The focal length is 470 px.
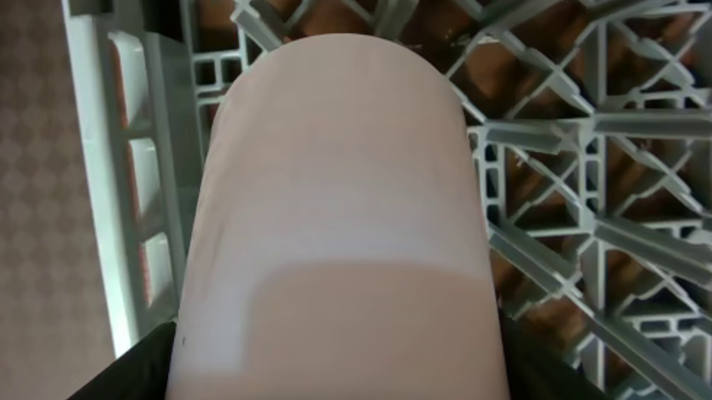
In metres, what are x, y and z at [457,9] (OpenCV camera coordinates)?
(0.050, -0.095, 0.235)

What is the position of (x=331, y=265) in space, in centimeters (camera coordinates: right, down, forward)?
(-0.4, 1.0, 7.5)

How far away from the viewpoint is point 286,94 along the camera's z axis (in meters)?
0.10

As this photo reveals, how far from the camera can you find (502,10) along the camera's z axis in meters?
0.21

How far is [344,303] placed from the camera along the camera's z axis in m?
0.07

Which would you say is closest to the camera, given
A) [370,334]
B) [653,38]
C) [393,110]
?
[370,334]

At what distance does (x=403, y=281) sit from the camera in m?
0.08

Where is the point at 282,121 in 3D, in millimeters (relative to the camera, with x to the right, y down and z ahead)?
(-15, -15, 91)

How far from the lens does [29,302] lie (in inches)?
10.25

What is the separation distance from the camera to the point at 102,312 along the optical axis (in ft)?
0.86

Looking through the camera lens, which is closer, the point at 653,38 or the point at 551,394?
the point at 551,394

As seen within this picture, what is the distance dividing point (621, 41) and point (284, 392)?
24.1 centimetres

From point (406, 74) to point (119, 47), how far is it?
0.434 ft

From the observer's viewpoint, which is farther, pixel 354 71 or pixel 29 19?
pixel 29 19

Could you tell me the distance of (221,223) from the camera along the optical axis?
0.09 metres

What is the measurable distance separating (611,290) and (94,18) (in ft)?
0.89

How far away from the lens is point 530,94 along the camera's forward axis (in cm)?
23.2

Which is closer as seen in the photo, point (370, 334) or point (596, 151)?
point (370, 334)

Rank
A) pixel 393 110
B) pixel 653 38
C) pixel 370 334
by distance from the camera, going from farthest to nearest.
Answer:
pixel 653 38
pixel 393 110
pixel 370 334

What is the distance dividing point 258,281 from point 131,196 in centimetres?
11.5

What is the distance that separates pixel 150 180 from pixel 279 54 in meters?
0.11

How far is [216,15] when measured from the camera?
0.23m

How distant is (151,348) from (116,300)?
0.09 metres
